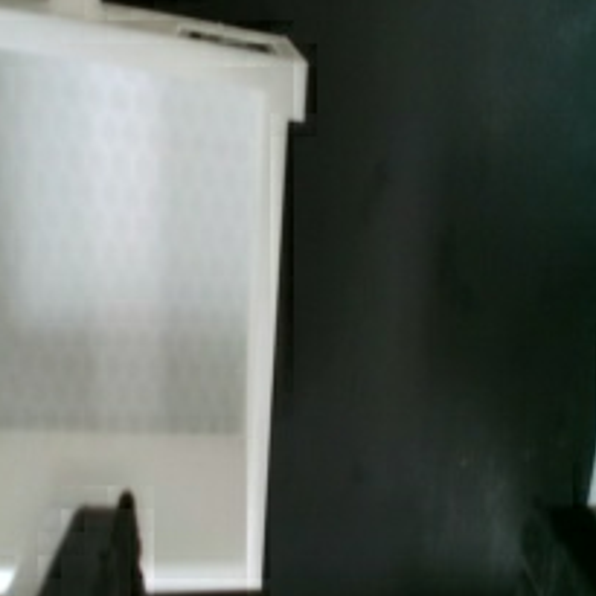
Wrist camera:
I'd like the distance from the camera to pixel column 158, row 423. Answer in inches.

About 6.4 in from the camera.

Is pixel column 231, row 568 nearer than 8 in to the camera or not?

Yes

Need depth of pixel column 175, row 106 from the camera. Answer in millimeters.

Close to 142 mm.

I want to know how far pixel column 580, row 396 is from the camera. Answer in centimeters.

Its depth is about 18.6 cm.

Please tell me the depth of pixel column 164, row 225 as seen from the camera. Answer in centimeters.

That's 14.9 cm.

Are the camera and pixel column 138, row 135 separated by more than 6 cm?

Yes

